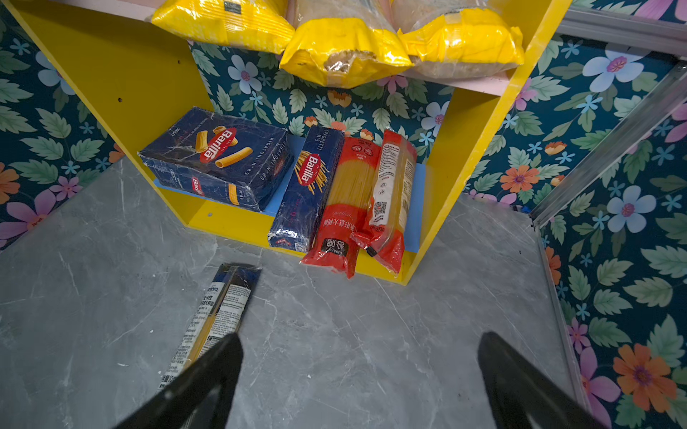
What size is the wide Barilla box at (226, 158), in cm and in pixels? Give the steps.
Real size ≈ 21.9 cm
Edges: (155, 140), (285, 174)
Size in pixels = √((285 − 155)² + (174 − 140)²) = 134 px
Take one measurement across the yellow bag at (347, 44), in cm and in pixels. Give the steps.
Real size ≈ 7.0 cm
Edges: (288, 44), (401, 44)
Size in pixels = 401 − 288 = 113 px
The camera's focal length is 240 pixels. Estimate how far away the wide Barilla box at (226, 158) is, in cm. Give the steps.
Distance = focal length × real size / size in pixels = 240 × 21.9 / 134 = 39.2 cm
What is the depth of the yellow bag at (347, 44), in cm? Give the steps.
Distance = focal length × real size / size in pixels = 240 × 7.0 / 113 = 14.9 cm
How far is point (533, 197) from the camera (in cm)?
66.4
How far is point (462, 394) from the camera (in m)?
0.41
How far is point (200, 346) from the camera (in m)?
0.39
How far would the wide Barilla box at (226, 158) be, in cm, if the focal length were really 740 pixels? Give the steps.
Distance = focal length × real size / size in pixels = 740 × 21.9 / 134 = 120.9 cm
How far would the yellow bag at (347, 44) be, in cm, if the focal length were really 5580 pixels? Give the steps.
Distance = focal length × real size / size in pixels = 5580 × 7.0 / 113 = 345.7 cm
